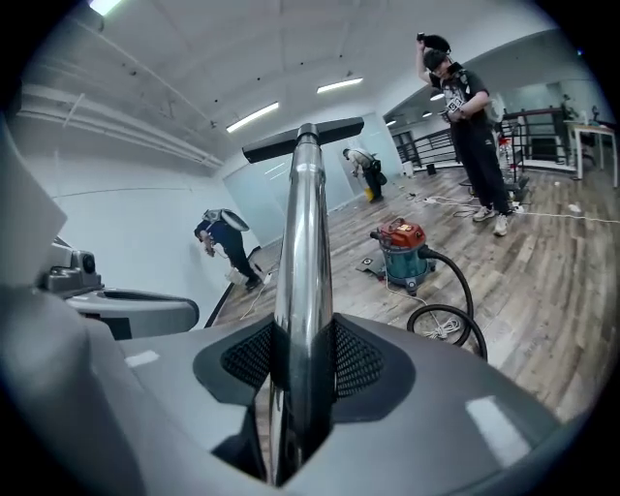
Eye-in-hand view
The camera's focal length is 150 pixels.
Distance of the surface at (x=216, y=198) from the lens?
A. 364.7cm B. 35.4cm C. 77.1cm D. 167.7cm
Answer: A
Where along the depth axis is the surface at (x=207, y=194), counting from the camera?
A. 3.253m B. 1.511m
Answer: A
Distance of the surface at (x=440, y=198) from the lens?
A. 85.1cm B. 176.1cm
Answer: B
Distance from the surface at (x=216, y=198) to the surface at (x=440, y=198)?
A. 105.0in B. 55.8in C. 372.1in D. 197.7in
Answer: D
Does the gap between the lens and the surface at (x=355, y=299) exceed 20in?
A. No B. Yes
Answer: B
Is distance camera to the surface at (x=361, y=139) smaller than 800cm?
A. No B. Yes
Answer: B
